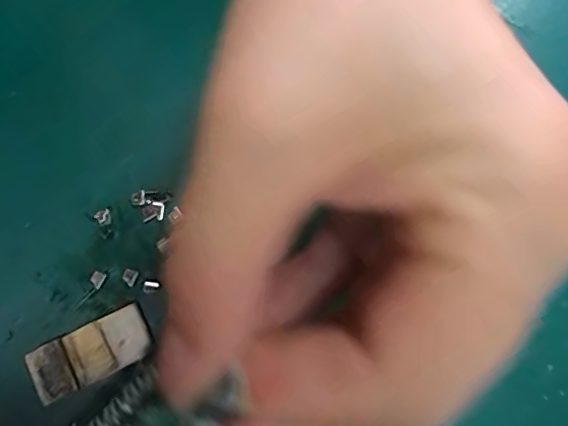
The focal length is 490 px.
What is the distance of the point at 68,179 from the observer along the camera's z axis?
177 mm

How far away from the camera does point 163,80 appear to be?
184 millimetres

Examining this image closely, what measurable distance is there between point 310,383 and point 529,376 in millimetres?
123

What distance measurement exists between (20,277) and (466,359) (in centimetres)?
15.1

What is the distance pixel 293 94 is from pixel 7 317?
0.142 meters

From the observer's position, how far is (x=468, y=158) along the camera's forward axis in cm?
7.8

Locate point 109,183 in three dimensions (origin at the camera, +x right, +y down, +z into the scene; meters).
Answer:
(-0.065, -0.012, 0.179)

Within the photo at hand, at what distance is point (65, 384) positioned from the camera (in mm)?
164

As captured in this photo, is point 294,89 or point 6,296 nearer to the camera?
point 294,89

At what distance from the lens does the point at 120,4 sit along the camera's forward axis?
0.612 feet

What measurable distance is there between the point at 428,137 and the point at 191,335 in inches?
2.18

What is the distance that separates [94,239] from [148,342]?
1.61 inches

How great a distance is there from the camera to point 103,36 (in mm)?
185

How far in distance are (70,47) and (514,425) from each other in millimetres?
209

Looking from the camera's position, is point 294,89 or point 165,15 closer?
point 294,89

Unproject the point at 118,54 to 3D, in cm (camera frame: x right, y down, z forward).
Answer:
(-6.6, -6.3, 18.5)

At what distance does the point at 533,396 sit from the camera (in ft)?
0.595

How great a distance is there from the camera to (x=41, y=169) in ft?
0.579

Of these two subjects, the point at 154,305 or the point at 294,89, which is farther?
the point at 154,305

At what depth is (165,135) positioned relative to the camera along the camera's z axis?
0.596 ft

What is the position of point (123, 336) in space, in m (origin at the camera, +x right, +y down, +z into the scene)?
(-0.055, 0.041, 0.170)
